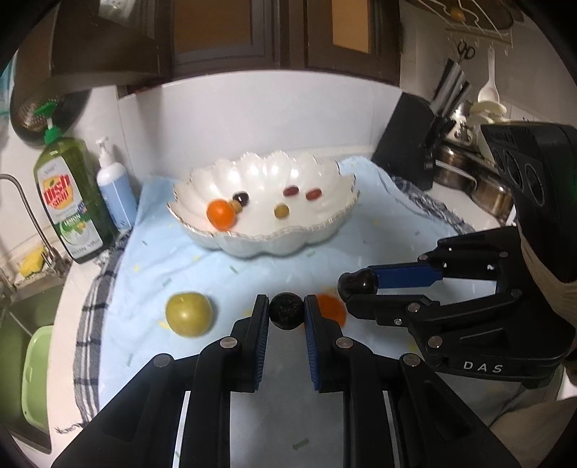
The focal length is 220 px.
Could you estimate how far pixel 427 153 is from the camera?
1.310ft

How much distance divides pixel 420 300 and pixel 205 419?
0.375ft

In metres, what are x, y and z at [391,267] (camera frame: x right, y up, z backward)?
(0.075, -0.016, -0.144)

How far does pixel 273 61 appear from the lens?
426 millimetres

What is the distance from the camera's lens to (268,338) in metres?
0.202

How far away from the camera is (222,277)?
26.1 cm

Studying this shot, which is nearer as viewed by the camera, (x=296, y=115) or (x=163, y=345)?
(x=163, y=345)

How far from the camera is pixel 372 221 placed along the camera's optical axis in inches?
13.70

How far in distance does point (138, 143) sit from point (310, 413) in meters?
0.479

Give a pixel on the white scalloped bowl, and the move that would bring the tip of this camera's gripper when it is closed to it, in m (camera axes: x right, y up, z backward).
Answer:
[260,247], offset (-0.028, 0.032, -0.109)

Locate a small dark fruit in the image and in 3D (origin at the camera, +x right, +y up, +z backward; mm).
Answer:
(287, 312), at (1, -37, -117)

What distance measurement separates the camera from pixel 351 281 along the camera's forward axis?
5.78 inches

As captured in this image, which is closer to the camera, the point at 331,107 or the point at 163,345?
the point at 163,345

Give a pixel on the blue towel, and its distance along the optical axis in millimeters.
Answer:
[252,274], 266 millimeters

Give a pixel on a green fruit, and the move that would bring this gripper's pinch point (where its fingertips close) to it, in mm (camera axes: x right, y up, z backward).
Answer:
[188,314], offset (-88, -28, -50)

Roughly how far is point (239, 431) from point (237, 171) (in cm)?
41.3

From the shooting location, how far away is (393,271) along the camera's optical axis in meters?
0.142

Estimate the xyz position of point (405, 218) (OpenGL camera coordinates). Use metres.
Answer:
(0.214, 0.047, -0.357)

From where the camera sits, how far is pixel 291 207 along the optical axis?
0.374 meters

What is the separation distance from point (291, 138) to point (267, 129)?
62mm

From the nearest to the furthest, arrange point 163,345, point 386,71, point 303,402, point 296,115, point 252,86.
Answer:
point 303,402
point 163,345
point 252,86
point 296,115
point 386,71
